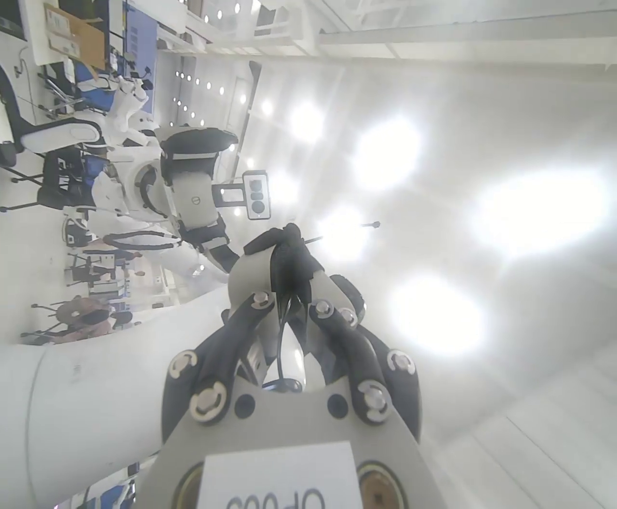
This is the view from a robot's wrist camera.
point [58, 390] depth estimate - 27 centimetres
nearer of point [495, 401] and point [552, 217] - point [552, 217]
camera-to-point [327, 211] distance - 317 centimetres
